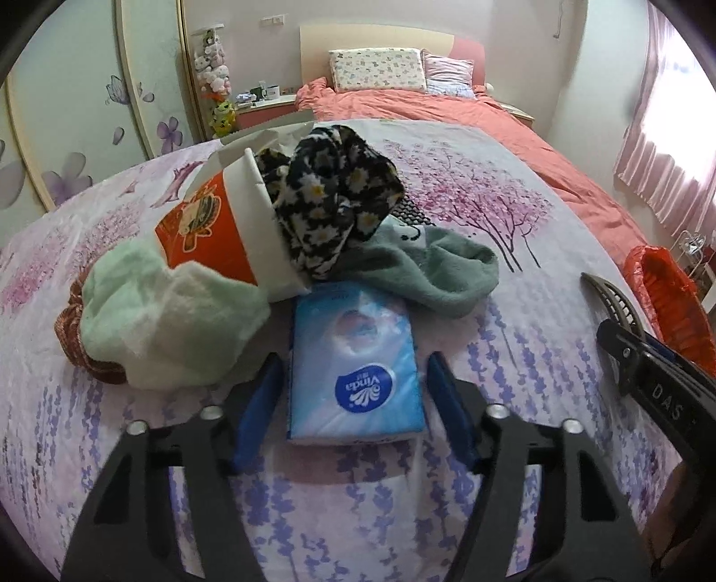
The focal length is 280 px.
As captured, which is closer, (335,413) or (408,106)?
(335,413)

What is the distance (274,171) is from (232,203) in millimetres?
23

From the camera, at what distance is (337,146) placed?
9.1cm

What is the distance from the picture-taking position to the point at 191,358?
3.65 inches

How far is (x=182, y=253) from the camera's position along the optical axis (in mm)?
104

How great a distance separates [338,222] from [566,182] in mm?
1220

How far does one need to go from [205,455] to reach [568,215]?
0.326 meters

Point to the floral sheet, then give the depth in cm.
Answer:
[515,314], 14.3 cm

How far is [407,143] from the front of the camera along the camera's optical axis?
28.5cm

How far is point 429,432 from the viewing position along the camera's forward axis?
0.105m

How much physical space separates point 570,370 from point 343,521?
0.142 m

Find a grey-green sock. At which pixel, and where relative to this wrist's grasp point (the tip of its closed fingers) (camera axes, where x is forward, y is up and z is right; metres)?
(430, 273), offset (-0.001, 0.044, 0.035)

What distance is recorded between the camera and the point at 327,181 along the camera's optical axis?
9.0cm

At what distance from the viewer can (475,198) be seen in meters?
0.215

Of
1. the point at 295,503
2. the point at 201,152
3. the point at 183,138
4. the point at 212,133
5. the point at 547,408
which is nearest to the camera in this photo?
the point at 295,503

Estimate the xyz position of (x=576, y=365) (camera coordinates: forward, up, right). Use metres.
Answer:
(0.120, -0.042, 0.129)

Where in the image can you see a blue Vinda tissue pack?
(356, 358)

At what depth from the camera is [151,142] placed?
1038 mm

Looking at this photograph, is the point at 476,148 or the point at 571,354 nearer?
the point at 571,354

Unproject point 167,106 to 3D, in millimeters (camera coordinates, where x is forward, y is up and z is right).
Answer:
(1117, 1177, -1203)
